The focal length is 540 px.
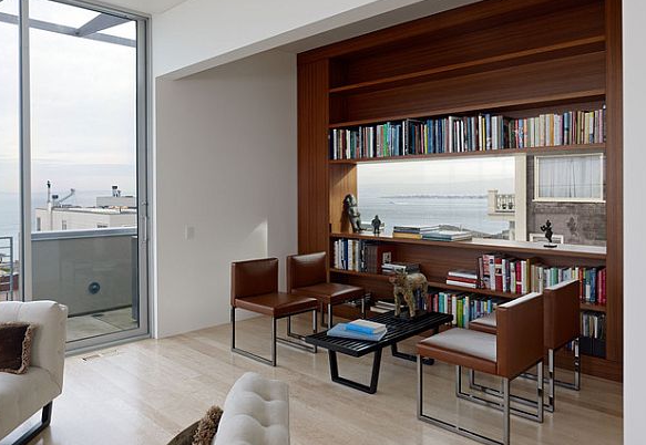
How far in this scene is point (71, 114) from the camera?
4.41 metres

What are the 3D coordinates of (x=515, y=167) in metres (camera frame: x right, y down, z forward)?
(1.59, -0.45, 4.48)

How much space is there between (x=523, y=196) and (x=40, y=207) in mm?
3864

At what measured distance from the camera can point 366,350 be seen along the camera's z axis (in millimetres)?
3338

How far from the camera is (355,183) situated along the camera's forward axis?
18.9 ft

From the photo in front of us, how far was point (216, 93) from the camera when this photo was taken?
17.0 feet

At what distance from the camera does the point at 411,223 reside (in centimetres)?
530

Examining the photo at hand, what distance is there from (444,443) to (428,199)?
269 cm

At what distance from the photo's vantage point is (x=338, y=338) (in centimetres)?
358

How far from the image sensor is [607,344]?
3.74 m

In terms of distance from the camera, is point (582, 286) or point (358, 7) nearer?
point (358, 7)

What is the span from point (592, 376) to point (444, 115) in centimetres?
235

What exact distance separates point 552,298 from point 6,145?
13.0ft

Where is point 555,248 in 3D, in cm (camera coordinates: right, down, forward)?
(170, 19, 397)

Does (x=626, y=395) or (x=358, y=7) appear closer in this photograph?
(x=626, y=395)

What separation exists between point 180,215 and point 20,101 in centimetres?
157

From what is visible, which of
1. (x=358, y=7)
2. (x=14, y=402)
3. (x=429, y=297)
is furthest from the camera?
(x=429, y=297)

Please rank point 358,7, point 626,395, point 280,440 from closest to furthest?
point 280,440 < point 626,395 < point 358,7

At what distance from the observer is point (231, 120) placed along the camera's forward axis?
17.5ft

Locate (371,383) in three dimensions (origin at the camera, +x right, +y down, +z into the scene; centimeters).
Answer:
(32, 105, 355)

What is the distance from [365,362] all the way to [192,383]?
4.26ft

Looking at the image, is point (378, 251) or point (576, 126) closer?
point (576, 126)

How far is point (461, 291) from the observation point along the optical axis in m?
4.67
